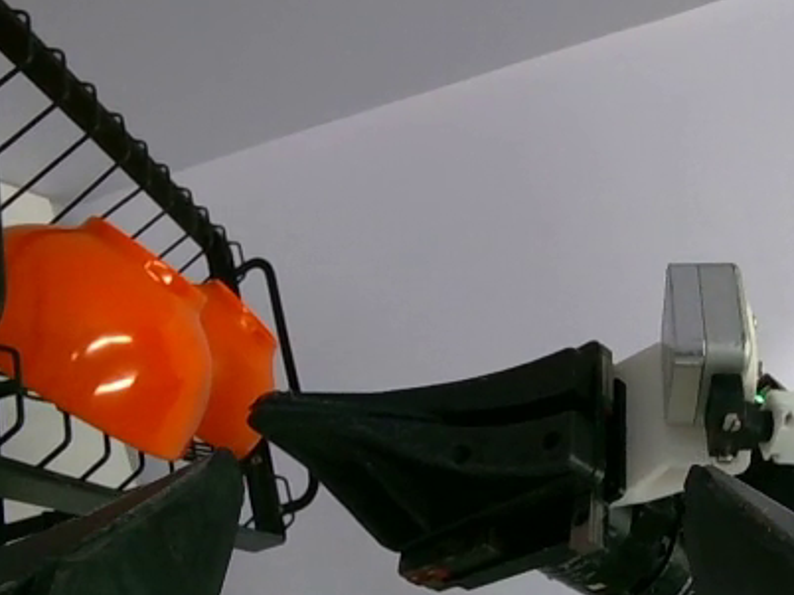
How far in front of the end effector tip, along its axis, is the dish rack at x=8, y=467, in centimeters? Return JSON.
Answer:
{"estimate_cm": 4.4}
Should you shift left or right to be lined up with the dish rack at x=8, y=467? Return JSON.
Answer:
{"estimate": "left"}
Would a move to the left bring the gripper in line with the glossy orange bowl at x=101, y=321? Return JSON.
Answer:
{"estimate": true}
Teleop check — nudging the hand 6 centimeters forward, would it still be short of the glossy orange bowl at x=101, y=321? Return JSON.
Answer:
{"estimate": true}
